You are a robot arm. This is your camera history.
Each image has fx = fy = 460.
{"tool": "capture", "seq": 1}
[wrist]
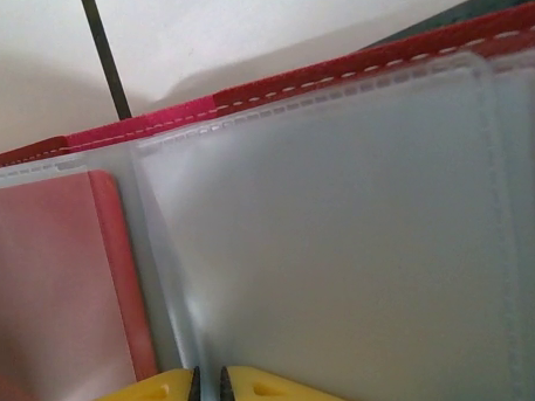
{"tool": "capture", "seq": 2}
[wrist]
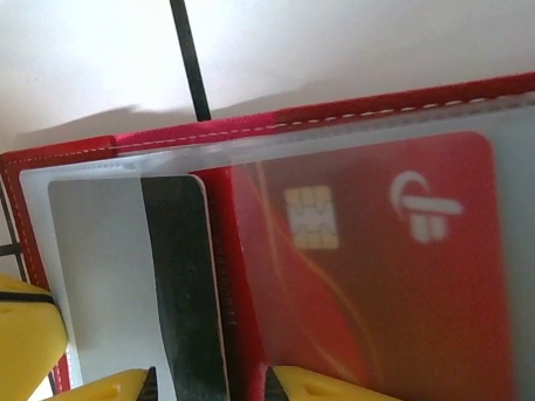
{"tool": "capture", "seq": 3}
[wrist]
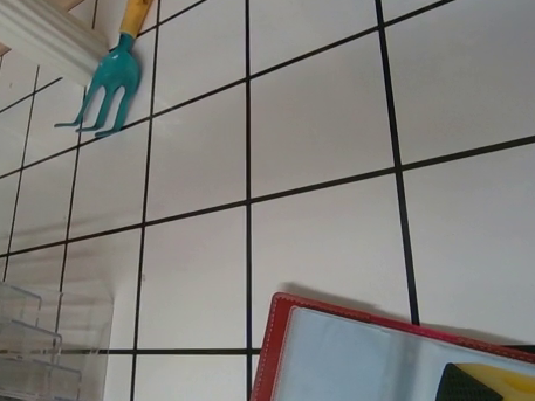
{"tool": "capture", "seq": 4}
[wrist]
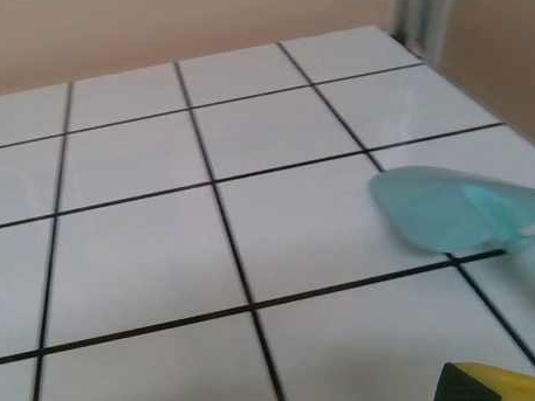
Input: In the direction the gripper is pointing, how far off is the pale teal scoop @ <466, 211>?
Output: 12.6 cm
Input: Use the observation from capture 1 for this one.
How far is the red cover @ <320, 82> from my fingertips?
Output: 6.2 cm
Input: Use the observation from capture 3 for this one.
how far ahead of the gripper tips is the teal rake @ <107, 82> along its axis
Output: 39.6 cm
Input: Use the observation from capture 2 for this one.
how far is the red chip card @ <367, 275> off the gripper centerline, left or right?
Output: 2.5 cm right
